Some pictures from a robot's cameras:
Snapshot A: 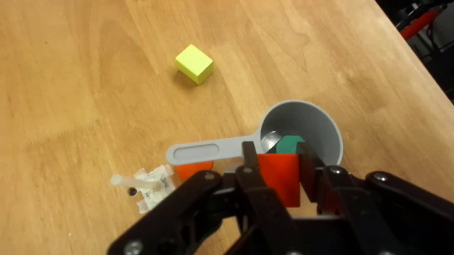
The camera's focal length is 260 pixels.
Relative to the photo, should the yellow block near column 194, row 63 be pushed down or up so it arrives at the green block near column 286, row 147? down
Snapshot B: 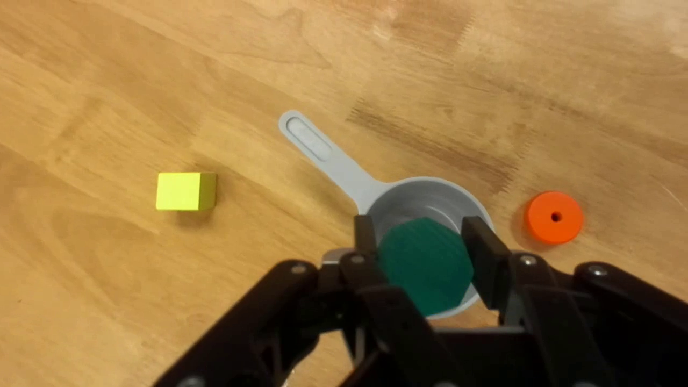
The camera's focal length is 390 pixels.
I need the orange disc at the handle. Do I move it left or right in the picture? left
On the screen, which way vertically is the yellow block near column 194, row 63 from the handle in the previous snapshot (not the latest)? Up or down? up
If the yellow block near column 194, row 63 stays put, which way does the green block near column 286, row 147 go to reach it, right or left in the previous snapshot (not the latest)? left
